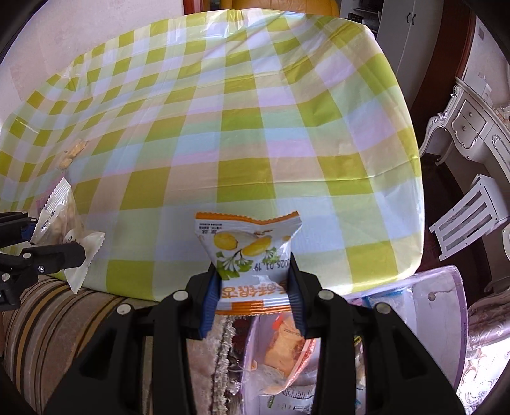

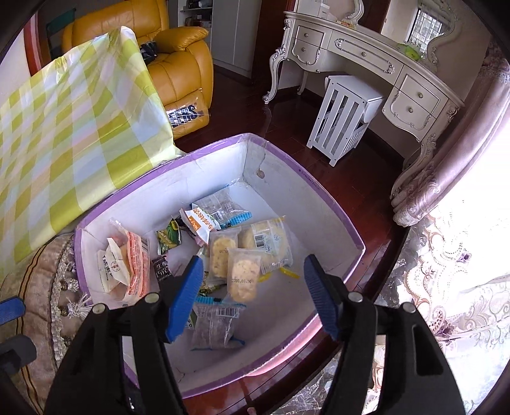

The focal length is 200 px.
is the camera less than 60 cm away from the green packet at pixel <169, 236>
yes
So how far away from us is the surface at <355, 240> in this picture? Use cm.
22.1
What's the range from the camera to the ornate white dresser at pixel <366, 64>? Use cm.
70.4
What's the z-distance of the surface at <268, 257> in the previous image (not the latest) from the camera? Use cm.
9.6
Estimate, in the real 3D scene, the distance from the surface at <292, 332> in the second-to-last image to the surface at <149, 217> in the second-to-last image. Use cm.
19.8
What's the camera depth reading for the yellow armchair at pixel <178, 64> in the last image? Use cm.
75.3
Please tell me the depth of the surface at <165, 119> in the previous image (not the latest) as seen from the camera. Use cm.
26.4
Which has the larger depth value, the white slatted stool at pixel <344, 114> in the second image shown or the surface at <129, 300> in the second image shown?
white slatted stool at pixel <344, 114> in the second image shown
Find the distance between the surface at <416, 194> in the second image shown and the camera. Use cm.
74.1
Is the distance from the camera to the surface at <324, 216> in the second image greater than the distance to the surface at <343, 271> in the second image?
yes
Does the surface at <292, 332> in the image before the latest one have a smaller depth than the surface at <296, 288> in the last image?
yes
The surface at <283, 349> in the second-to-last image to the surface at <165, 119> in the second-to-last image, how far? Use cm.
35.9
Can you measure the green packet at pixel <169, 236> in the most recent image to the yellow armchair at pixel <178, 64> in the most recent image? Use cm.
95.7
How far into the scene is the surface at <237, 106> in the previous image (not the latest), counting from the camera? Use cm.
27.1
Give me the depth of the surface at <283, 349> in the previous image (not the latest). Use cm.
18.3
